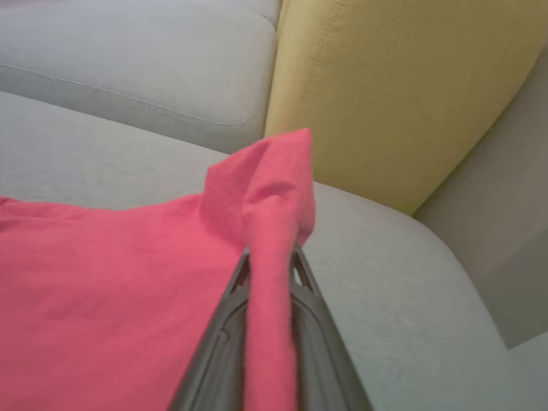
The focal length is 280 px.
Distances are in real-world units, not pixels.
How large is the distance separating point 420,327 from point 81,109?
55.7 centimetres

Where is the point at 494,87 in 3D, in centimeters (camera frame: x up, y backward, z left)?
(15.8, -38.3, -29.3)

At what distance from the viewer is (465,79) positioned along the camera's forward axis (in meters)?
0.377

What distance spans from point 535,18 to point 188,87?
500 mm

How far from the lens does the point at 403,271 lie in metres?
0.293

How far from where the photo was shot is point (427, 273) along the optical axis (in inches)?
12.22

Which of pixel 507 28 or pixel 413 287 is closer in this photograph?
pixel 413 287

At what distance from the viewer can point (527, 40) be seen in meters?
0.355

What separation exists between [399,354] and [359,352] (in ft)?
0.121

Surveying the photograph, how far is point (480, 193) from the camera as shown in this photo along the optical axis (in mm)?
428

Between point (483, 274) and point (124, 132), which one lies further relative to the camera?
point (483, 274)

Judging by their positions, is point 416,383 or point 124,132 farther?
point 124,132

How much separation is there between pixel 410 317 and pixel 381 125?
0.279 metres

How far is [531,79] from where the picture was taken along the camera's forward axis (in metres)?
0.391

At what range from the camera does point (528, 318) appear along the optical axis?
41.9cm

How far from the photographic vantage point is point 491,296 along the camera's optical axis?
0.402 metres

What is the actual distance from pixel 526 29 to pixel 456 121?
0.125m

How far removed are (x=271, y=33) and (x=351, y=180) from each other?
0.938 meters

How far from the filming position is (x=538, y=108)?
0.371m

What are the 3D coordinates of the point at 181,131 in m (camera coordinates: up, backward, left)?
(0.125, -0.484, 0.156)

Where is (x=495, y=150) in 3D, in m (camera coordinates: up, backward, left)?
(0.081, -0.418, -0.325)

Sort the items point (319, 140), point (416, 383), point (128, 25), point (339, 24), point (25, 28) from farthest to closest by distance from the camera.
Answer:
point (128, 25) → point (25, 28) → point (319, 140) → point (339, 24) → point (416, 383)

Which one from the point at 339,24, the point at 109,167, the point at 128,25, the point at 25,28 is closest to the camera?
the point at 109,167
